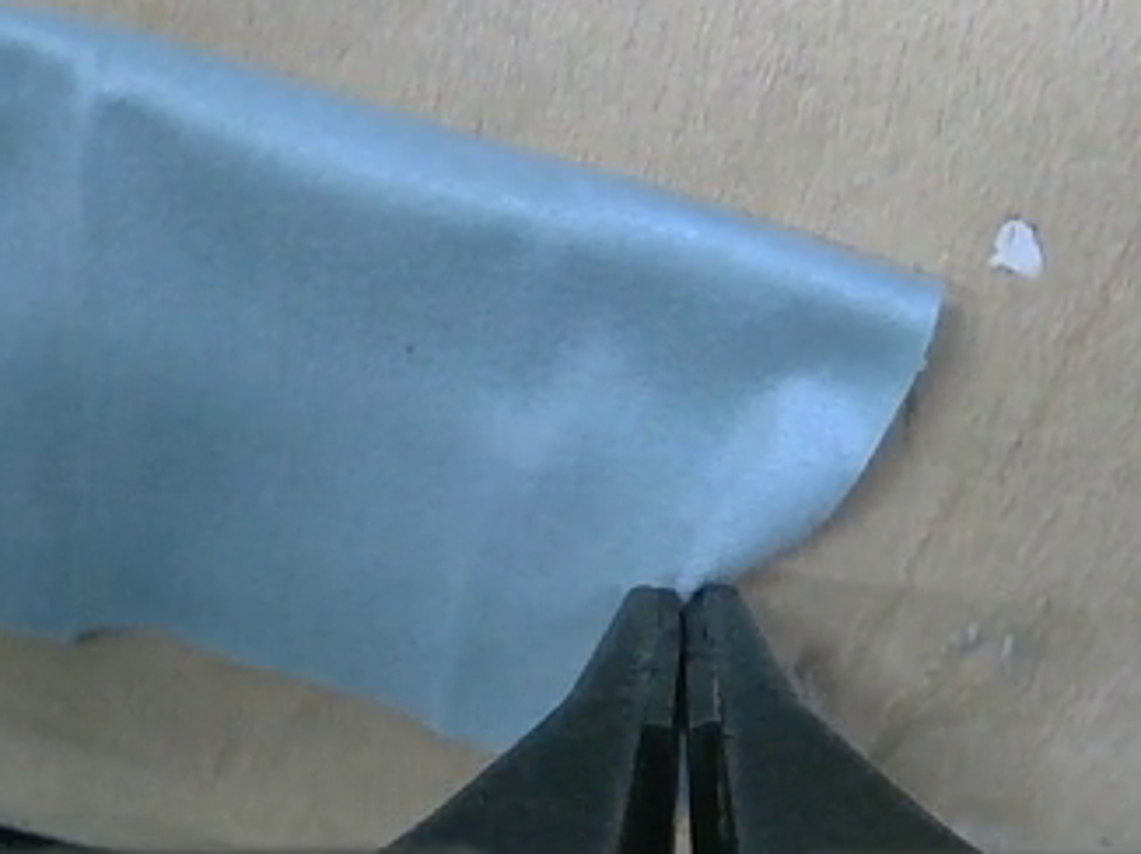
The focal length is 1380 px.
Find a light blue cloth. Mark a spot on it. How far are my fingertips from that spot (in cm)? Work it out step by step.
Where the fingertips would meet: at (684, 619), depth ≈ 15.0 cm
Light blue cloth: at (341, 393), depth ≈ 15.0 cm
Ahead = object depth − fingertip depth = 15.0 − 15.0 = 0.0 cm
Right of the fingertips ≈ -3.7 cm
Down from the fingertips ≈ -2.4 cm
Distance = √(ahead² + right² + down²) = √(0.0² + (-3.7)² + (-2.4)²) = 4.4 cm
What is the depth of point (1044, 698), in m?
0.15
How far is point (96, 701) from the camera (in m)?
0.17
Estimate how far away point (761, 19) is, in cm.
13.8
